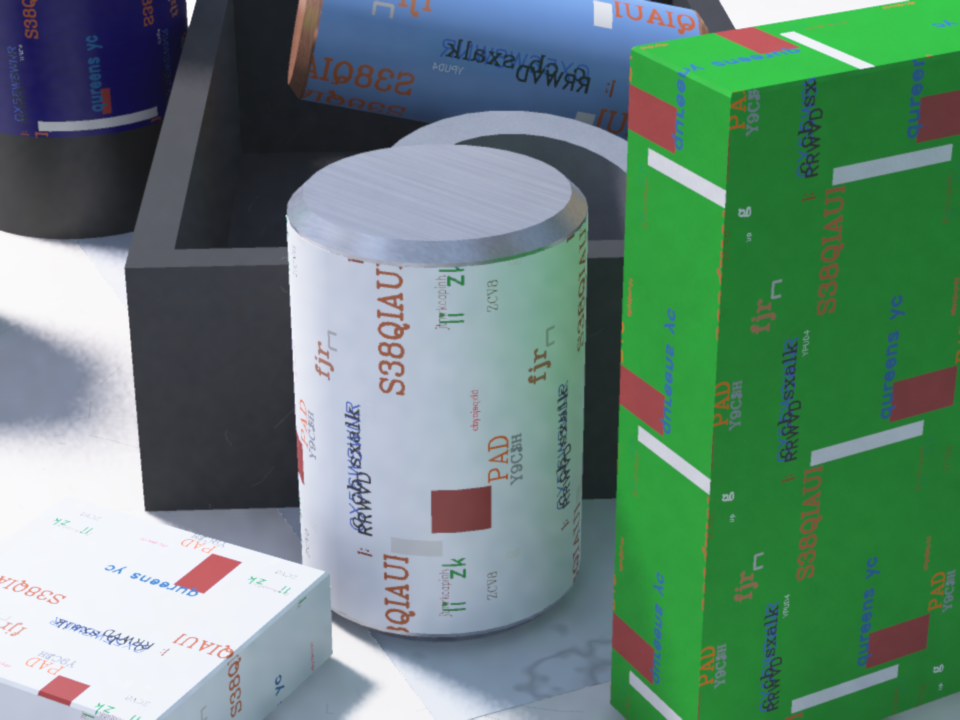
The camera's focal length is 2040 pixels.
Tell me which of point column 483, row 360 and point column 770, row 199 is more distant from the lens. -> Point column 483, row 360.
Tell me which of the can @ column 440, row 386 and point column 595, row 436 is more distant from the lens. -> Point column 595, row 436.
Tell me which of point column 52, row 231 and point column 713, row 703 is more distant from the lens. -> Point column 52, row 231.
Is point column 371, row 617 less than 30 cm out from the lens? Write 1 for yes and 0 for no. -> 0
